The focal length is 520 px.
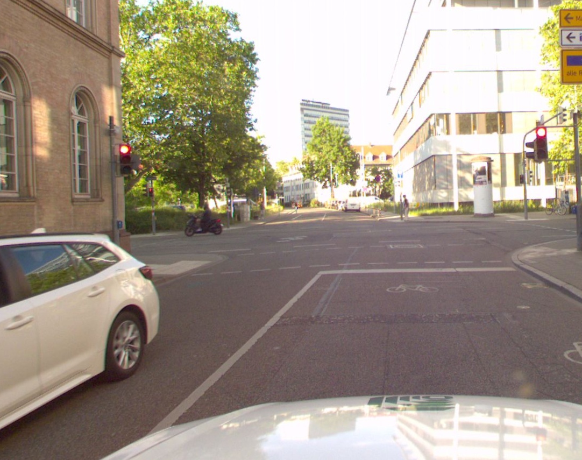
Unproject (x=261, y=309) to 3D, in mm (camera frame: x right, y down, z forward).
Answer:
(-327, 1151, 8147)

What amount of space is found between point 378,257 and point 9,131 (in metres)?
8.57

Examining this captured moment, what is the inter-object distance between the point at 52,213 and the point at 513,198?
3450 cm

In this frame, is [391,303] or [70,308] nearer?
[70,308]

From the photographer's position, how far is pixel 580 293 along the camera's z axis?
24.4 feet

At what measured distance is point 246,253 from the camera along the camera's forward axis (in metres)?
17.9

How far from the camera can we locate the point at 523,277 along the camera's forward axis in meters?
9.45

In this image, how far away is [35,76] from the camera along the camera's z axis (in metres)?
12.4

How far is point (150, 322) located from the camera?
587 cm

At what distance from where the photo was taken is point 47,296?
180 inches

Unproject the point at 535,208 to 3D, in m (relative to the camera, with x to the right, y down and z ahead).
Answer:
(19.19, -1.56, 37.65)

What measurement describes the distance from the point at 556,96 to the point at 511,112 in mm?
16154

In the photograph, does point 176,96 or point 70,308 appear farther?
point 176,96

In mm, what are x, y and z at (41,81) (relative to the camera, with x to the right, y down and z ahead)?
(-5155, -3212, 12582)

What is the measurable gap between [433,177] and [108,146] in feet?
117

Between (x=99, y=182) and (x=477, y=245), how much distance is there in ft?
35.7

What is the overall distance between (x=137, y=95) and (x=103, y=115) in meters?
17.2

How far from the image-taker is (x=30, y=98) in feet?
40.1

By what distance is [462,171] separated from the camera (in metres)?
44.8

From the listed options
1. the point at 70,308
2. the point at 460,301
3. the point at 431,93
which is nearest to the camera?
the point at 70,308

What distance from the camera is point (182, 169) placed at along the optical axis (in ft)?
165

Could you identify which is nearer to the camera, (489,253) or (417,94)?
(489,253)

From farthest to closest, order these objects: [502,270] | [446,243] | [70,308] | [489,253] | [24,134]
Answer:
[446,243], [489,253], [24,134], [502,270], [70,308]
